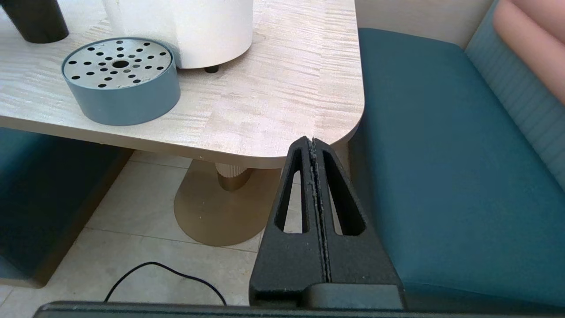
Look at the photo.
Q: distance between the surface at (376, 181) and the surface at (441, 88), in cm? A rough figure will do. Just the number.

54

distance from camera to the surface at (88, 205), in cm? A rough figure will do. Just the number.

98

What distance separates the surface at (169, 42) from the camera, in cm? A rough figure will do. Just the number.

37

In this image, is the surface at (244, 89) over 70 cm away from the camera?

Nope.

